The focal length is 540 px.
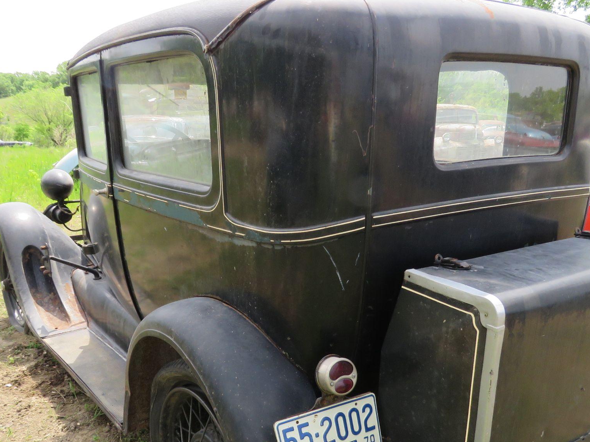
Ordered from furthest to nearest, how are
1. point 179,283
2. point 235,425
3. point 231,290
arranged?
1. point 179,283
2. point 231,290
3. point 235,425

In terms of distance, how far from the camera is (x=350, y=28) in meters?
1.64

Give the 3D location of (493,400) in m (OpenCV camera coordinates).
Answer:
(0.55, 0.50, 1.48)

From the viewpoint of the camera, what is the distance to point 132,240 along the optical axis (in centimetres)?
276

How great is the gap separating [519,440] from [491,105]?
4.07 feet

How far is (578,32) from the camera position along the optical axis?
2292mm

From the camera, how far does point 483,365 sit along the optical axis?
4.81ft

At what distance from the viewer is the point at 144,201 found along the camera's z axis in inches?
98.4

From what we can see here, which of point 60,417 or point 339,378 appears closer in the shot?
point 339,378

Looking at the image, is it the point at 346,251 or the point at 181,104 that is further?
the point at 181,104

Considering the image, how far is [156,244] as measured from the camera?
2.50 metres

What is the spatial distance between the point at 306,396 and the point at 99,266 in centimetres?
209

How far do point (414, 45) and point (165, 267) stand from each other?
1406 millimetres

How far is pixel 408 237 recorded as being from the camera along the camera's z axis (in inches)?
74.0

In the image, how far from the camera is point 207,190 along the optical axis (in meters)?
2.04

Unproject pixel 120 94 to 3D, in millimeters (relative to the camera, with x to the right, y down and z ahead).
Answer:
(-851, -612, 2689)

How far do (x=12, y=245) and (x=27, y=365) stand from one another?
0.85m

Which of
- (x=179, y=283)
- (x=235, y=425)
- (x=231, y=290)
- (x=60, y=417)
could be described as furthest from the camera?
(x=60, y=417)

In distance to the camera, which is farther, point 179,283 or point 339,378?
point 179,283

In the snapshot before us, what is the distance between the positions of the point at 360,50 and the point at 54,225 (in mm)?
3340

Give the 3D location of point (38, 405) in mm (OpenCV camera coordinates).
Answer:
(-1572, 1130, 3211)

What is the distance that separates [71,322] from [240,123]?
2.47 meters

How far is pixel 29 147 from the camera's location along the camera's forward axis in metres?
30.0
